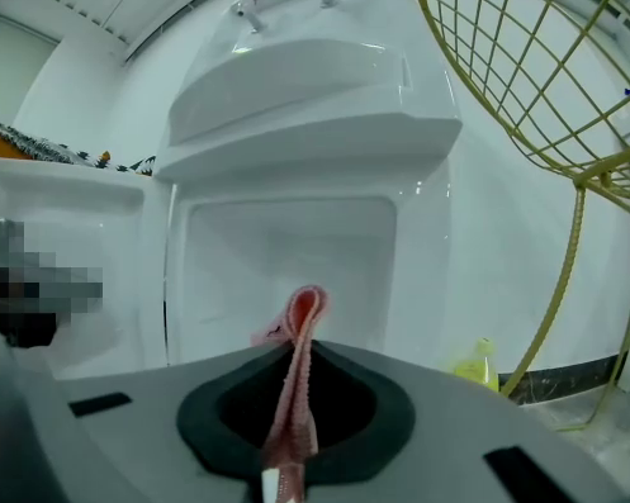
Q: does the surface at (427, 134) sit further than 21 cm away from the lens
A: no
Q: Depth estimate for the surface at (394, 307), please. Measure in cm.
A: roughly 12.6 cm
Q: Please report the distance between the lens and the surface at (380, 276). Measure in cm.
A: roughly 27.7 cm
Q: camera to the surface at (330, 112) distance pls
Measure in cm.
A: roughly 9.6 cm
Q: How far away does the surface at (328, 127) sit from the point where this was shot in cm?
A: roughly 10.4 cm
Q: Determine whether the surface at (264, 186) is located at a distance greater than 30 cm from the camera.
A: no
